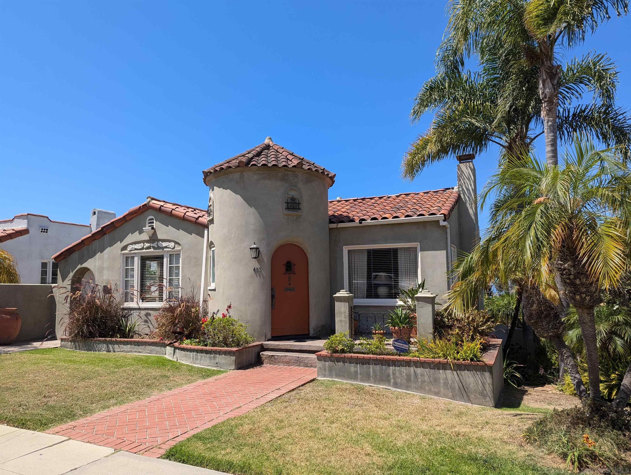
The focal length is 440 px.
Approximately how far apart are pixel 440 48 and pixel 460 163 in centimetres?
380

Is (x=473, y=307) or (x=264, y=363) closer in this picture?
(x=473, y=307)

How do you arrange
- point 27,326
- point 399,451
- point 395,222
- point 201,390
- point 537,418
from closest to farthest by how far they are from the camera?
point 399,451 → point 537,418 → point 201,390 → point 395,222 → point 27,326

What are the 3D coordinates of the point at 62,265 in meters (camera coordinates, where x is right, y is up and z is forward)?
(-9.65, -1.07, 16.69)

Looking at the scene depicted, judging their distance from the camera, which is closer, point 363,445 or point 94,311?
point 363,445

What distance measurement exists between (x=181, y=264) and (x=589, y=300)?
11.5m

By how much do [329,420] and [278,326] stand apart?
539 cm

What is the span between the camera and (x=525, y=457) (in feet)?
18.5

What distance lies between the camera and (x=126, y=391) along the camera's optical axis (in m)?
8.73

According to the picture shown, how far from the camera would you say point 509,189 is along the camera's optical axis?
27.5ft

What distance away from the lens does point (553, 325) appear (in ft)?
32.2

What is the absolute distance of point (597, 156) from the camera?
20.8 feet

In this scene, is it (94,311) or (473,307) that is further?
(94,311)

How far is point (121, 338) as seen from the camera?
13.3m

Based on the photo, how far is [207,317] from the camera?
12.9 metres

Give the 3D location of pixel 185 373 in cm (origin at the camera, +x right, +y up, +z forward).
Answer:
(-307, -319, 1030)

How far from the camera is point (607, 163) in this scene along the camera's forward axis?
20.6ft

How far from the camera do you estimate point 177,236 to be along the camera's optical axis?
1450 centimetres

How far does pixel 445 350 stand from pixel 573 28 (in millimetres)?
7904

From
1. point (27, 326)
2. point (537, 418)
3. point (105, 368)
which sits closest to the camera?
point (537, 418)

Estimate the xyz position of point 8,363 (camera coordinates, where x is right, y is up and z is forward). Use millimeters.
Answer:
(-7921, -3259, 11281)

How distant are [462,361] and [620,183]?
4.11 metres

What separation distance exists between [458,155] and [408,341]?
7.66 metres
